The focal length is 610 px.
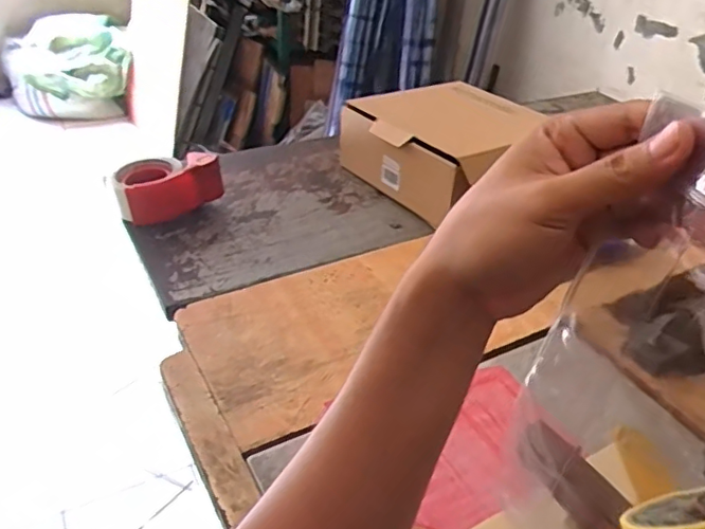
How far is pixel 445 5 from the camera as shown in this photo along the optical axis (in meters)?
2.208

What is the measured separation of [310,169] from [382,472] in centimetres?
74.2

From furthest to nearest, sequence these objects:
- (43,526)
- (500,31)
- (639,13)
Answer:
(500,31) > (639,13) > (43,526)

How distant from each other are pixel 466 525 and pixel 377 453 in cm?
21.7

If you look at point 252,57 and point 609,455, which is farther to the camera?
point 252,57

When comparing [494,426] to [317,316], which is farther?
[317,316]

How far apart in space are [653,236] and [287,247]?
0.585 metres

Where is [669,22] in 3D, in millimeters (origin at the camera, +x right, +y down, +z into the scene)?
(919, -701, 1770)

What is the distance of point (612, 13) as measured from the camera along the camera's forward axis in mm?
1940

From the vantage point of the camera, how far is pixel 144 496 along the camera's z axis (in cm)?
151.8

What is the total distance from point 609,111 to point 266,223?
0.644m

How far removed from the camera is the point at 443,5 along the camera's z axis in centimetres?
221.5

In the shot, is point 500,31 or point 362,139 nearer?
point 362,139

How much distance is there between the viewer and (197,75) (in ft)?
8.494

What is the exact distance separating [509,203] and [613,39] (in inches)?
77.84

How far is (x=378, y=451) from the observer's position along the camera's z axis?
340 millimetres

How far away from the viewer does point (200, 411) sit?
59.2 centimetres

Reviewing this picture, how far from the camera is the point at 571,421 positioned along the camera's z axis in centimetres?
65.5

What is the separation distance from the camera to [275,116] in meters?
2.666

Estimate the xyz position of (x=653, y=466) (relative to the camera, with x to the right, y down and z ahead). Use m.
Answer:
(0.288, 0.193, 0.584)

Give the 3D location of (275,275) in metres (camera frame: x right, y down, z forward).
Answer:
(-0.097, 0.014, 0.773)

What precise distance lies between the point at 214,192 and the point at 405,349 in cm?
62.0

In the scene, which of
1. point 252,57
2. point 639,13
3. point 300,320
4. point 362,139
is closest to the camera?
point 300,320
